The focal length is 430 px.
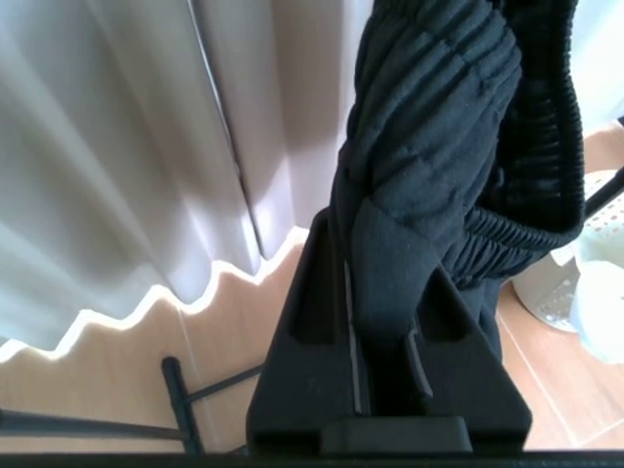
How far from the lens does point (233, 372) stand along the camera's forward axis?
1151 mm

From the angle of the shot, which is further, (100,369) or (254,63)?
(100,369)

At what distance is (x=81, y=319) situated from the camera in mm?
1155

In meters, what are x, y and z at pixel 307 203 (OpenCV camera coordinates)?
(-0.011, -0.074, 1.034)

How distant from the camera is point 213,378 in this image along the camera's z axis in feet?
3.749

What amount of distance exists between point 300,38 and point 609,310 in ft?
2.719

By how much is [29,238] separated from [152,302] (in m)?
0.508

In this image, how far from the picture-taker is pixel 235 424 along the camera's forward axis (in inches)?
42.67

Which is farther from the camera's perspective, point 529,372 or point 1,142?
point 529,372

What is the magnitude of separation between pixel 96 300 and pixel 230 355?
37.1cm

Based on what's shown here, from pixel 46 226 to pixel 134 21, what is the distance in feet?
1.396

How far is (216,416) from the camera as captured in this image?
43.17 inches

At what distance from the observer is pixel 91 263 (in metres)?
0.911

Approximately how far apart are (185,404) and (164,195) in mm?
587

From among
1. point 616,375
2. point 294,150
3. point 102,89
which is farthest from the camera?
point 616,375

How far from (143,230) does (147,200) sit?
0.090 meters

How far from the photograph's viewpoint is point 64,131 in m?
0.609

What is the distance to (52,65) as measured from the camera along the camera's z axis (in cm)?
52.9

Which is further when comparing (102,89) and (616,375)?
(616,375)

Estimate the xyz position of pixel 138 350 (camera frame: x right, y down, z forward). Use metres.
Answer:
(-0.485, 0.327, 1.191)

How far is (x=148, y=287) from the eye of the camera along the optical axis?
1.135m

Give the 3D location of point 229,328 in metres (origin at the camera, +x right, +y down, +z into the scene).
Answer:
(-0.235, 0.271, 1.212)

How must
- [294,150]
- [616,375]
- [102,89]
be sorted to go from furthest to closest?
[616,375] > [294,150] > [102,89]
